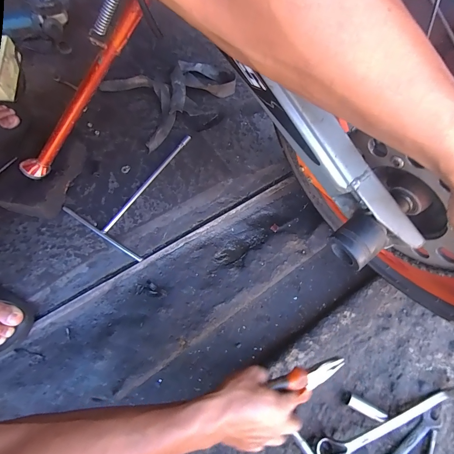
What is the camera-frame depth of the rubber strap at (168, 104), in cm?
71.2
